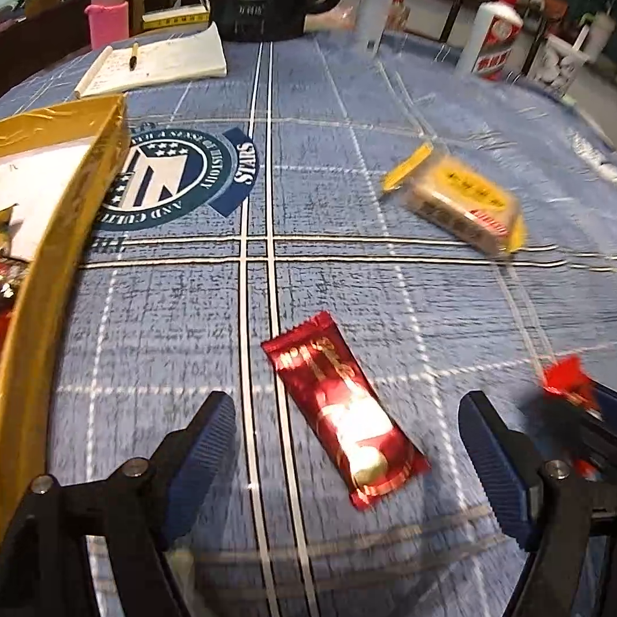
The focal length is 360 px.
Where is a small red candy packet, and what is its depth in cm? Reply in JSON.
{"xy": [372, 454], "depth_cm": 13.2}
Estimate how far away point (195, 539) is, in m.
0.10
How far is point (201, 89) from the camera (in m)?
0.29
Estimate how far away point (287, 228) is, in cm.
20.0
